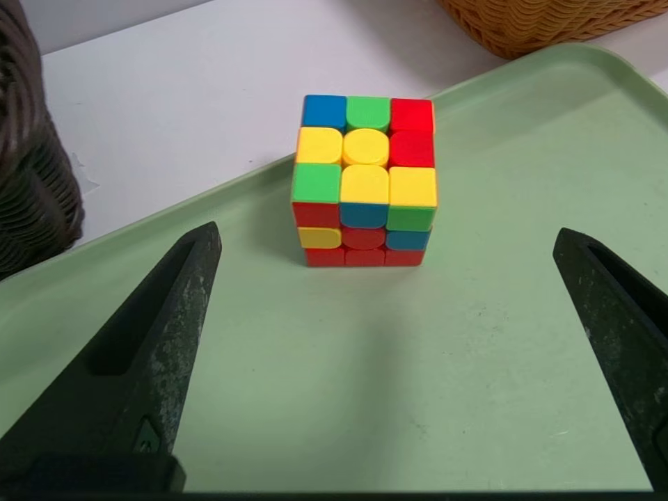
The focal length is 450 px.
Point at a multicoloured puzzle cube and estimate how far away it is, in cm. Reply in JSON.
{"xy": [363, 192], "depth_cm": 17.1}
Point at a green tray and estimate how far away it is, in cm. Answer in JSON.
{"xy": [394, 380], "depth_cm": 19.2}
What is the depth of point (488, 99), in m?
0.271
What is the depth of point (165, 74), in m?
0.286
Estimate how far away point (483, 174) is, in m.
0.244
